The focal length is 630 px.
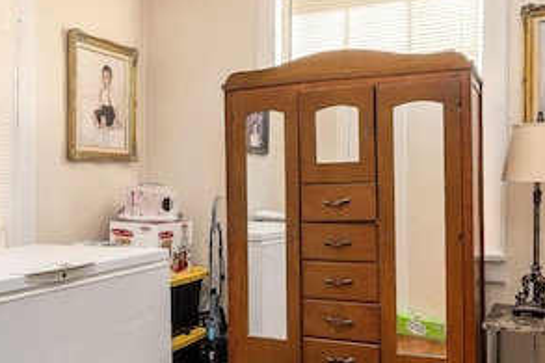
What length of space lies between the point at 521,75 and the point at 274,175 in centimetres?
123

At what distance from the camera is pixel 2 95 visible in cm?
285

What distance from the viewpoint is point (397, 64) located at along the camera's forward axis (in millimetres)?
2642

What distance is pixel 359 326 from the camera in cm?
269

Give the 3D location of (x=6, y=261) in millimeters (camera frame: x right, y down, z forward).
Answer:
(-923, 277, 2090)

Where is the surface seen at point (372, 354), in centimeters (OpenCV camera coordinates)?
(41, 73, 266)

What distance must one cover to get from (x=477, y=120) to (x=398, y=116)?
35 centimetres

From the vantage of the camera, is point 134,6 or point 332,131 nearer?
point 332,131

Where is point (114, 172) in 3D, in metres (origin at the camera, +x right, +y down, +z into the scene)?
(-0.92, -0.05, 3.57)

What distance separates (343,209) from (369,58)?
2.11ft

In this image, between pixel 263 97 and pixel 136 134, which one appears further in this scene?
pixel 136 134

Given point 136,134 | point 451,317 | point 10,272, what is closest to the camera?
point 10,272

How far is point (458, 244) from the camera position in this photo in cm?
256

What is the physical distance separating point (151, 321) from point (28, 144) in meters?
1.17

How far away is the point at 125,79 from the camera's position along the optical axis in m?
3.66

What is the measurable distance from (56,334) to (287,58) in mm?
2162

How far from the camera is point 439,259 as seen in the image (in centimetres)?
260

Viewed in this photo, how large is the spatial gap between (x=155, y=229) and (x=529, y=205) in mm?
1804

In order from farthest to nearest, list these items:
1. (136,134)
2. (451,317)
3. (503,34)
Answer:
(136,134)
(503,34)
(451,317)

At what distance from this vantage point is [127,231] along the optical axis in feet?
10.7

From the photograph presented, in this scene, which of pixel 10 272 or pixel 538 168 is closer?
pixel 10 272

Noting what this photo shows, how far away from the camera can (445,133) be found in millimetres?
2577

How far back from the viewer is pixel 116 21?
3618 mm
